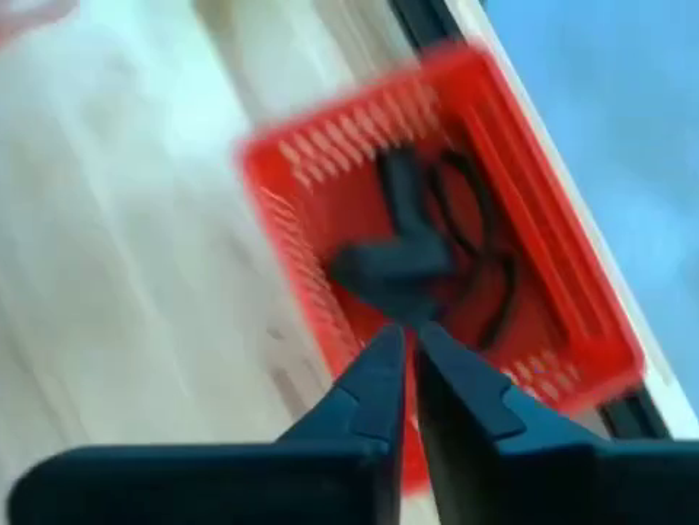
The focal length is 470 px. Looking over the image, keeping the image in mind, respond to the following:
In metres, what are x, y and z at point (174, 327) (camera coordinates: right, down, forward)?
(-0.087, 0.032, 0.240)

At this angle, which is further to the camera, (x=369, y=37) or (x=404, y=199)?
(x=369, y=37)

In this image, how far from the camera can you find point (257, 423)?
235mm

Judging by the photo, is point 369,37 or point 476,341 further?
point 369,37

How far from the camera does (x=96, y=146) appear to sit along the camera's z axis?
0.249 m

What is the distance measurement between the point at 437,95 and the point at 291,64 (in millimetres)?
87

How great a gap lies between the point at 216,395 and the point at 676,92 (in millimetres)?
970

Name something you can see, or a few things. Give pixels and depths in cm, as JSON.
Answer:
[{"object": "red basket", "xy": [533, 292], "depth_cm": 22.6}]

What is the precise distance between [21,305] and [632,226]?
2.861 feet

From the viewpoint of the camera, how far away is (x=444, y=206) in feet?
0.737

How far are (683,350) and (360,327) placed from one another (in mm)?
787

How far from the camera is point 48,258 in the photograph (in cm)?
24.4

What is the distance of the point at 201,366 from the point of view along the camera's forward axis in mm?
238

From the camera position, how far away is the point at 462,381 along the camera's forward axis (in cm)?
7.3

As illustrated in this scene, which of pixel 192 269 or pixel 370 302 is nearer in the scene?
pixel 370 302

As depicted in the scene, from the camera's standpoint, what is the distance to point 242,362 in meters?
0.238

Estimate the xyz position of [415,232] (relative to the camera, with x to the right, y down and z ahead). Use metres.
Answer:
(0.031, -0.014, 0.216)

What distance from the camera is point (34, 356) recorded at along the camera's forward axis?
0.785 ft
